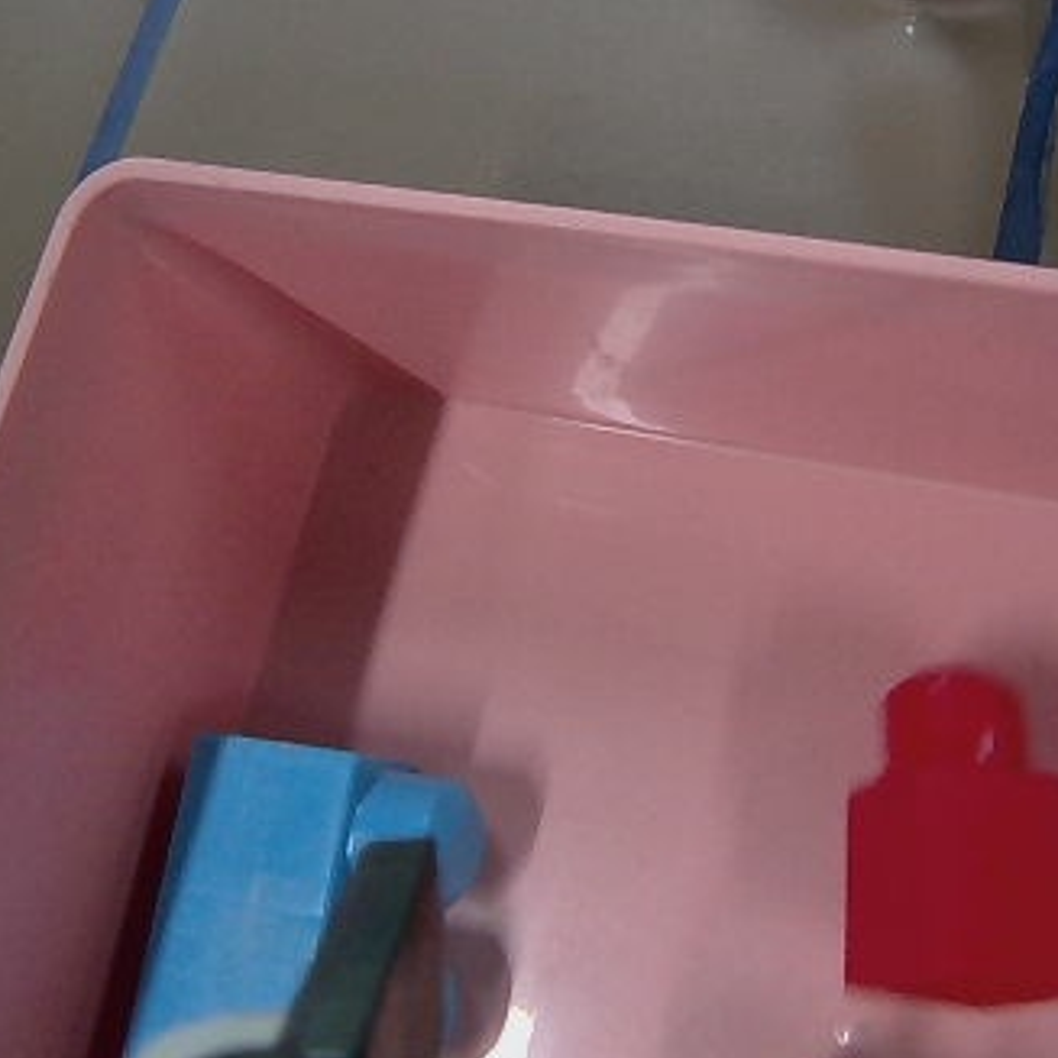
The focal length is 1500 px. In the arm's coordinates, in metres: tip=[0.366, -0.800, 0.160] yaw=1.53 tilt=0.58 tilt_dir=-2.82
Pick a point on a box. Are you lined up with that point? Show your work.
Box: pixel (580, 512)
Spot straight below the gripper: (900, 956)
Error right in the image ≈ -0.065 m
Error up in the image ≈ 0.096 m
Image right, in the arm's axes = (cos(yaw), sin(yaw)) = (cos(1.53), sin(1.53)) = (0.041, 0.999)
Image up, in the arm's axes = (-sin(yaw), cos(yaw)) = (-0.999, 0.041)
Move = error right × image right + error up × image up = -0.065 × (0.041, 0.999) + 0.096 × (-0.999, 0.041) = (-0.099, -0.061) m
Target = tip + move = (0.366, -0.800) + (-0.099, -0.061) = (0.267, -0.861) m
Distance to move = √((-0.099)² + (-0.061)²) = 0.116 m
Lined up (within 0.02 m)? 0.116 ≥ 0.02, so no
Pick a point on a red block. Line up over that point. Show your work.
Red block: pixel (962, 820)
Spot straight below the gripper: (900, 956)
Error right in the image ≈ 0.014 m
Error up in the image ≈ 0.024 m
Image right, in the arm's axes = (cos(yaw), sin(yaw)) = (cos(1.53), sin(1.53)) = (0.041, 0.999)
Image up, in the arm's axes = (-sin(yaw), cos(yaw)) = (-0.999, 0.041)
Move = error right × image right + error up × image up = 0.014 × (0.041, 0.999) + 0.024 × (-0.999, 0.041) = (-0.023, 0.015) m
Target = tip + move = (0.366, -0.800) + (-0.023, 0.015) = (0.343, -0.785) m
Distance to move = √((-0.023)² + 0.015²) = 0.027 m
Lined up before the move (within 0.02 m)? 0.027 ≥ 0.02, so no
